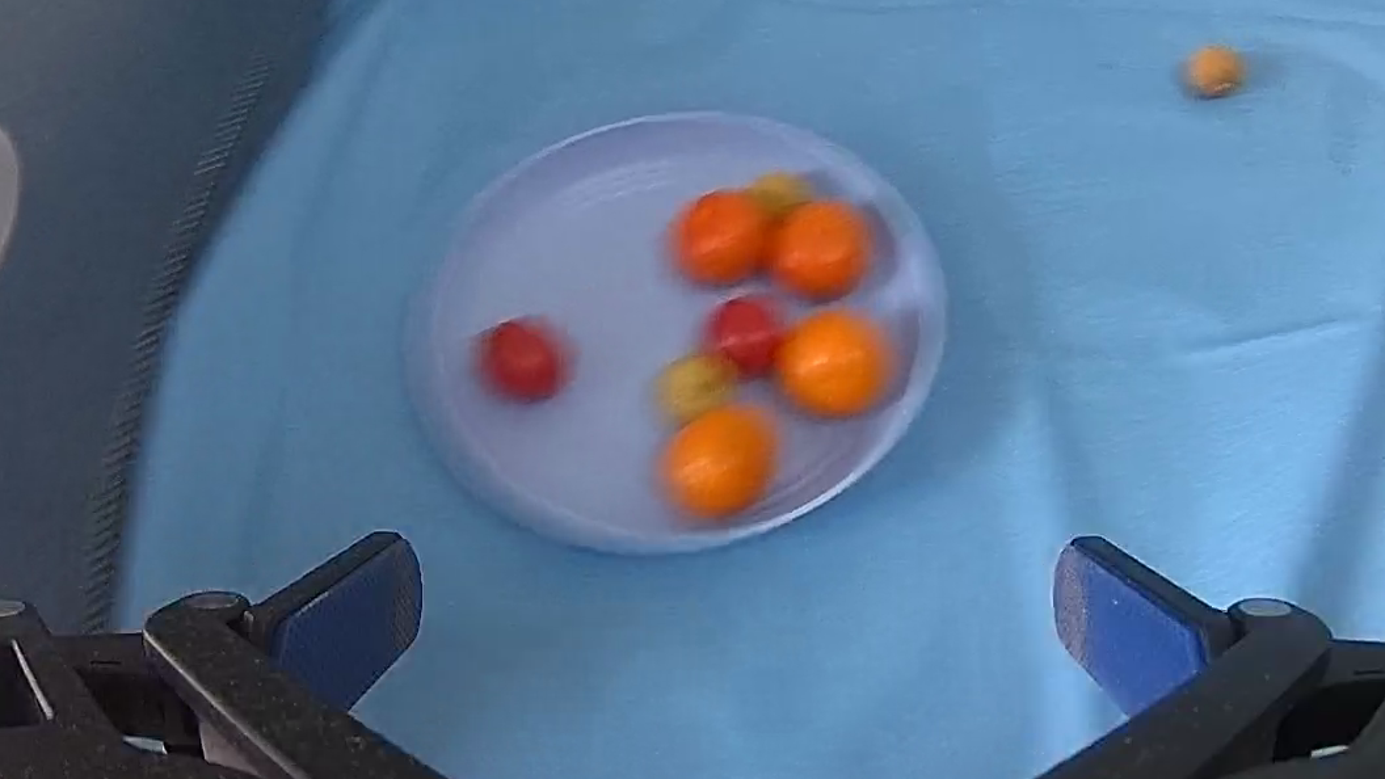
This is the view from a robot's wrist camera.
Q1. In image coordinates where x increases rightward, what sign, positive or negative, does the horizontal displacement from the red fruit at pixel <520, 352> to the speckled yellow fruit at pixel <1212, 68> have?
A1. positive

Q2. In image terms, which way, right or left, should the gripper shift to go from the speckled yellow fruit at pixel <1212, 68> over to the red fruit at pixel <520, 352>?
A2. left

